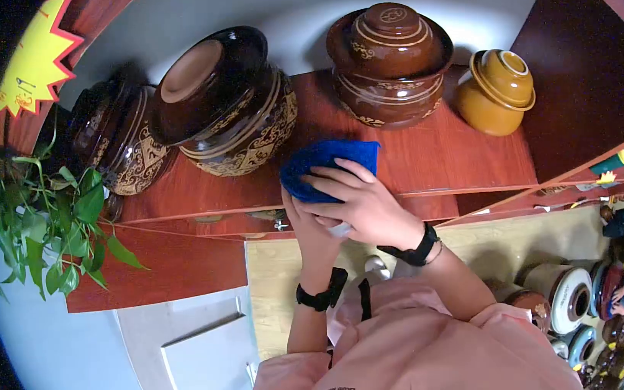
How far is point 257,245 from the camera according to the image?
1487mm

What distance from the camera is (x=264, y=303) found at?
1474mm

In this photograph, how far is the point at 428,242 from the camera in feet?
0.900

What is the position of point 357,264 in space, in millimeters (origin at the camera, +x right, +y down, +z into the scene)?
(257, 400, 1301)

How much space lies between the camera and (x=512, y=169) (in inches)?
12.90

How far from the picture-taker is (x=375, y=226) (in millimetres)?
279

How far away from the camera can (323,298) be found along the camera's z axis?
0.382 meters

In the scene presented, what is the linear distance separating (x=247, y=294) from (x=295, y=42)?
155.3 centimetres

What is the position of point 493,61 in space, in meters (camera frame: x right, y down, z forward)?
(0.273, -0.220, 0.241)

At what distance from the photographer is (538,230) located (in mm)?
974

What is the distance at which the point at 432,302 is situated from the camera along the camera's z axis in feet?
1.291

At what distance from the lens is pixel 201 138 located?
24.9 centimetres

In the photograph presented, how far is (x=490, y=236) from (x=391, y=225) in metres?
1.306

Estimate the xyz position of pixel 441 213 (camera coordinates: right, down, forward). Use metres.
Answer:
(0.473, 0.064, 0.773)

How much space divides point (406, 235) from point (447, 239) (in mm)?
1187
